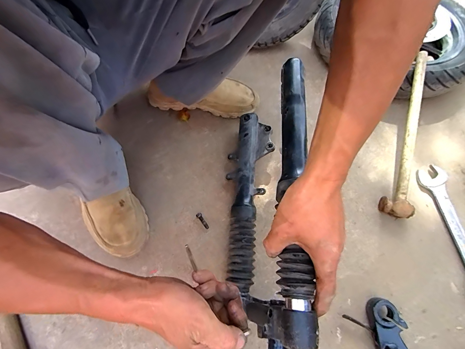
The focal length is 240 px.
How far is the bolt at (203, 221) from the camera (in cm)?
49.6
